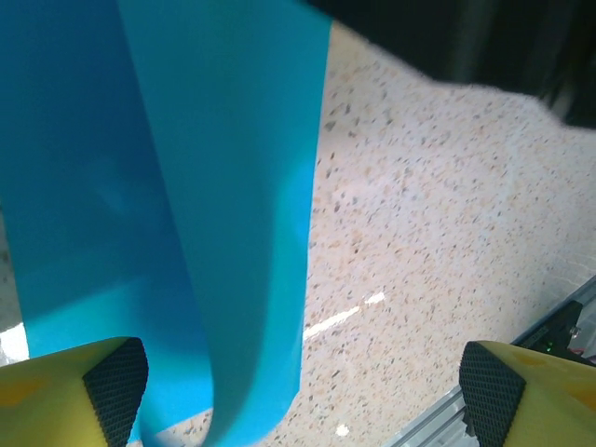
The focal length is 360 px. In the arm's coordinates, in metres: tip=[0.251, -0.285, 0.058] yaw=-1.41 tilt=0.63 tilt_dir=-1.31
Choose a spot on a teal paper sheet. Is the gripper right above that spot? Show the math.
Teal paper sheet: at (160, 121)
Spot straight below the gripper: (223, 274)
Error right in the picture ~ -0.014 m
Error up in the picture ~ 0.054 m
Picture right, in the arm's axes = (cos(yaw), sin(yaw)) = (cos(-1.41), sin(-1.41)) = (0.160, -0.987)
Picture up, in the arm's axes = (-sin(yaw), cos(yaw)) = (0.987, 0.160)
Move = error right * picture right + error up * picture up = -0.014 * (0.160, -0.987) + 0.054 * (0.987, 0.160) = (0.051, 0.022) m
Goal = tip + move = (0.251, -0.285) + (0.051, 0.022) = (0.302, -0.263) m
Length of the move = sqrt(0.051**2 + 0.022**2) = 0.056 m
Lined up (within 0.02 m)? 0.056 >= 0.02, so no
